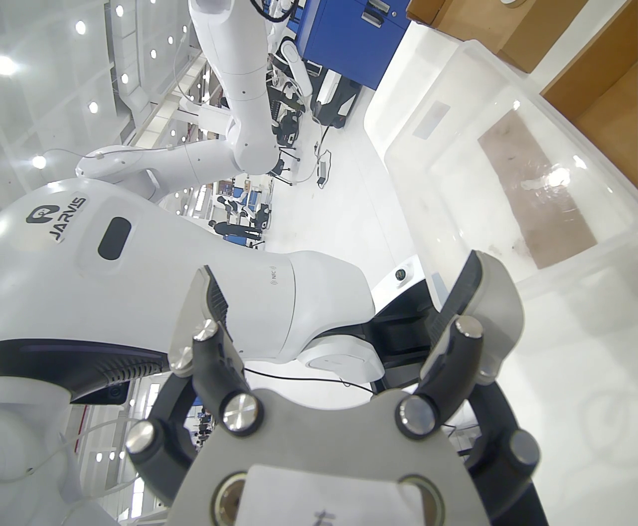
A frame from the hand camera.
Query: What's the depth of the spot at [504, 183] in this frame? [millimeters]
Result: 323 millimeters.
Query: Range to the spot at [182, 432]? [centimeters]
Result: 6.9 centimeters.
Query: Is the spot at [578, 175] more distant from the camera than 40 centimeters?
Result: No.
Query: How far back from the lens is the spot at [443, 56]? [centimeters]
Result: 44.8 centimeters.
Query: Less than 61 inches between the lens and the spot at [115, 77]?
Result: No.
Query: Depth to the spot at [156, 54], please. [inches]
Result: 168.7 inches.
